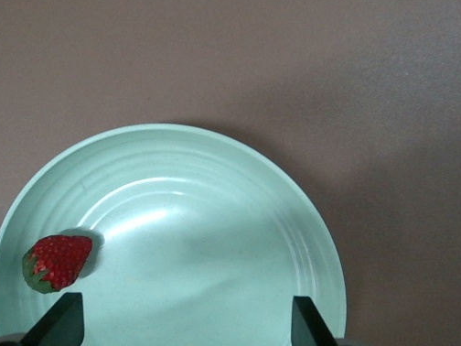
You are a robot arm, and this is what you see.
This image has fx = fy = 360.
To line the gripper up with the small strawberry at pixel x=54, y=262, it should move eight centimetres to the left and two centimetres up.
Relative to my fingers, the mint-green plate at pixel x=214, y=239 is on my right.
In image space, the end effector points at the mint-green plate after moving up.
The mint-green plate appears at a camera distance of twenty-one centimetres.
